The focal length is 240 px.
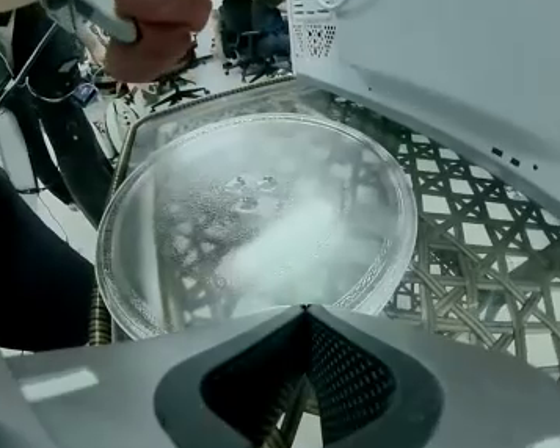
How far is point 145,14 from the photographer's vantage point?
0.118 meters

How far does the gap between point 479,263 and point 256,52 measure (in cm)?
279.8

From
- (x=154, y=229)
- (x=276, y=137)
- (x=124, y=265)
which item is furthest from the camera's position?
(x=276, y=137)

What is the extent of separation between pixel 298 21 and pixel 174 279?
1.248ft

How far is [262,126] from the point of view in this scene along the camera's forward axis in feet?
0.832

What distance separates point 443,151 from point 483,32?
153 millimetres

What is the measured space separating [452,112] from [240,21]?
9.651 ft

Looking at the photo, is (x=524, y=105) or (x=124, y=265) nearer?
(x=524, y=105)

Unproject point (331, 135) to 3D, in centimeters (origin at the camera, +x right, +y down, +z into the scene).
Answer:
(5.2, -9.0, 22.6)

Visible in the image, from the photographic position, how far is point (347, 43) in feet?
0.643

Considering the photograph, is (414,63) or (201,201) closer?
(414,63)

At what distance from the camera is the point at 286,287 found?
0.152 m

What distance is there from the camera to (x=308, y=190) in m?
0.201

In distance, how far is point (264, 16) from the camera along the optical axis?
179.2 cm

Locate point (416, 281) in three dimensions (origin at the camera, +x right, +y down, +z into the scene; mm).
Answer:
(87, 40, 138)

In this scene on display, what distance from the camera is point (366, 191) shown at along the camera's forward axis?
0.187 m

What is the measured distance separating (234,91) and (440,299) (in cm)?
47.5

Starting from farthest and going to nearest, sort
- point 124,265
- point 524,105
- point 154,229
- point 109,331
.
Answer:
point 154,229
point 124,265
point 109,331
point 524,105

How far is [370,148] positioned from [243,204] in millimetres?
126

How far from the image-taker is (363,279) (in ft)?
0.454

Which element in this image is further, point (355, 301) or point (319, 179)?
point (319, 179)

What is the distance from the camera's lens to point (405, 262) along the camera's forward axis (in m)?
0.125

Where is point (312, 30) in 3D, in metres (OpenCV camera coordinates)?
(0.039, -0.272, 0.265)
